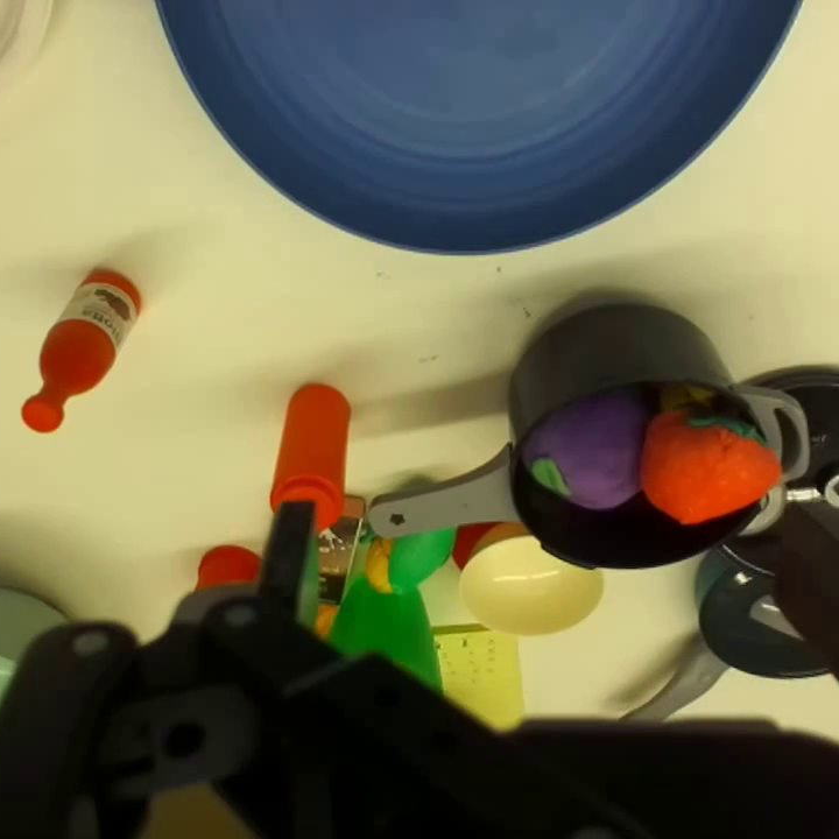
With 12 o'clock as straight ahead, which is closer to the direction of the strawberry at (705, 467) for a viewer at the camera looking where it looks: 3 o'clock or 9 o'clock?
3 o'clock
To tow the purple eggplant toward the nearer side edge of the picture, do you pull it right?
yes
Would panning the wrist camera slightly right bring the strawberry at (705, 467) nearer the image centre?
yes
